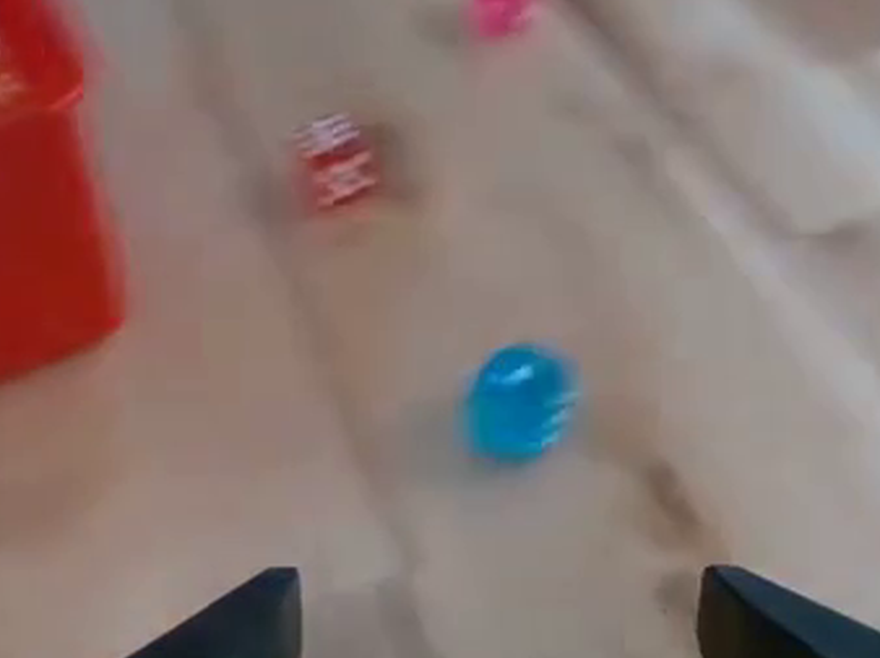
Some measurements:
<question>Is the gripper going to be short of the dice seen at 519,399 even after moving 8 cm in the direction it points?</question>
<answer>No.</answer>
